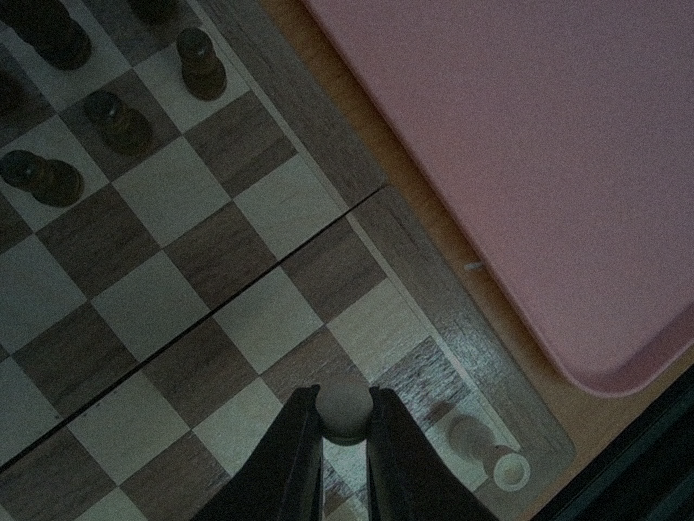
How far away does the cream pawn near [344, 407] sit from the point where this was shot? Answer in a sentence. It's roughly 8.2 cm from the lens.
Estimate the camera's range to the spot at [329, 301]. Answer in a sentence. The spot at [329, 301] sits about 16.2 cm away.
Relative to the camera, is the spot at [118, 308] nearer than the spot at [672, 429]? Yes
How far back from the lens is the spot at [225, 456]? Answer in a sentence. I'd say 15.4 cm.
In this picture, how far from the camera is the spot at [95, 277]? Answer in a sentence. The depth is 14.8 cm.
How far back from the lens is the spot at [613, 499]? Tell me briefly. Roughly 22.3 cm.
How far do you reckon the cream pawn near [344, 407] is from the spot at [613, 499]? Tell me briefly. Around 22.3 cm.
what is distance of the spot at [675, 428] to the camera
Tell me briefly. About 23.2 cm.
